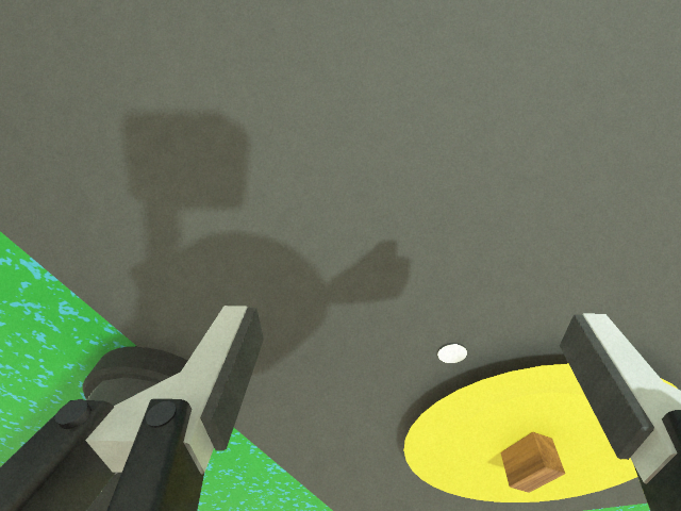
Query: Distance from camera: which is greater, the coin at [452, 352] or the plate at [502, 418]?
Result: plate
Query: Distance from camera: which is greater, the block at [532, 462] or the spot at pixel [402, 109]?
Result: block at [532, 462]
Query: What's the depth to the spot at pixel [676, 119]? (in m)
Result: 0.148
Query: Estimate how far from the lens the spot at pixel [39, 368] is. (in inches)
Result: 12.1
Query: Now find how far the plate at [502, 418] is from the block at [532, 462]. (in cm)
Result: 4.3
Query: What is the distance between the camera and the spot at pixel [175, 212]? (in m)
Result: 0.205
